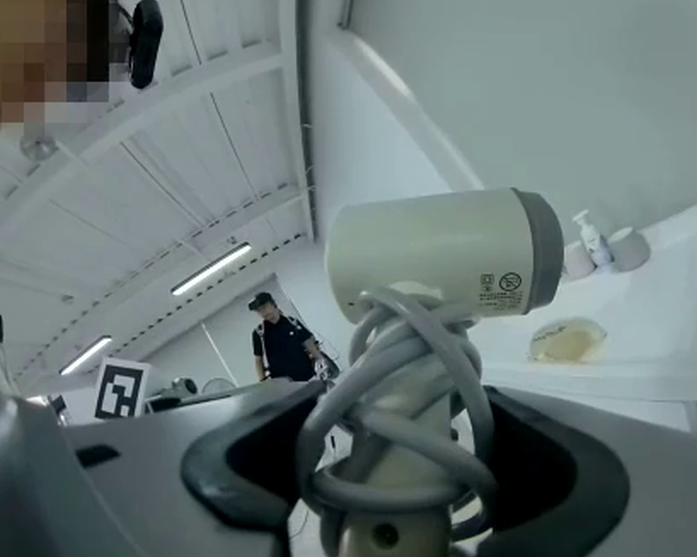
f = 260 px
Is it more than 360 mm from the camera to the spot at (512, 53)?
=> Yes.
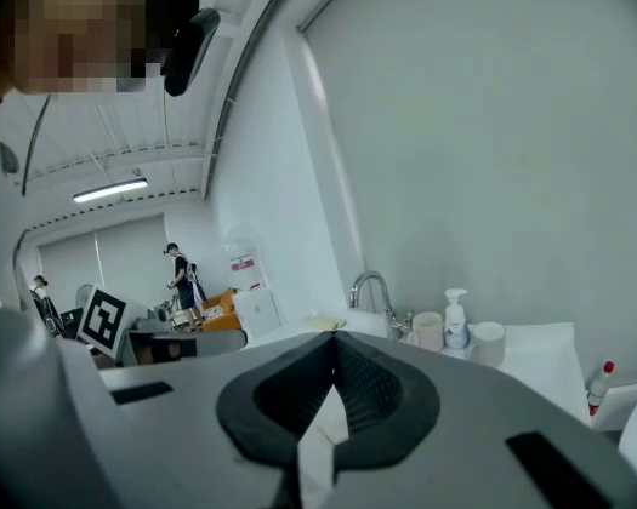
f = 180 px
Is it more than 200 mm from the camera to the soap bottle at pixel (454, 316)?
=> Yes.
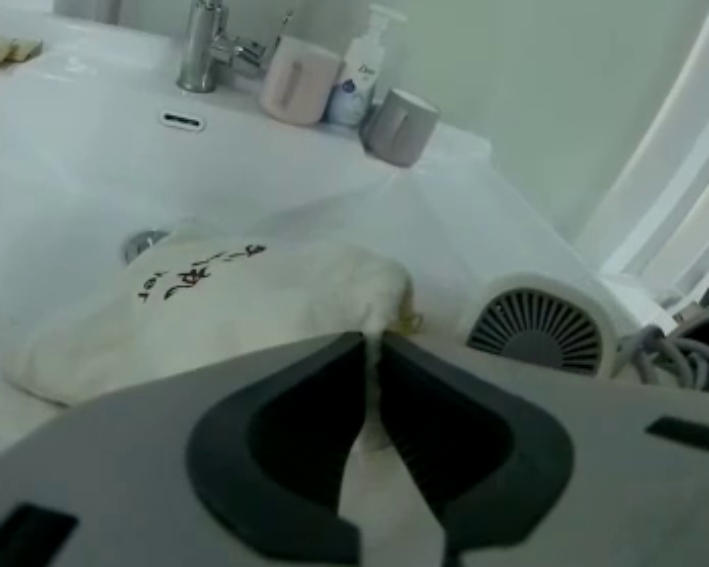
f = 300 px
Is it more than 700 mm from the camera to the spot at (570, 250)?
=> No.
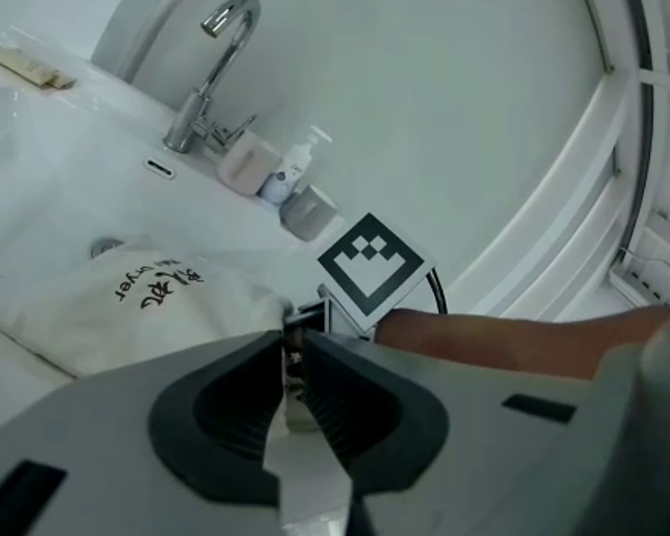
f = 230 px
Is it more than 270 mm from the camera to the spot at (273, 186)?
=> Yes.
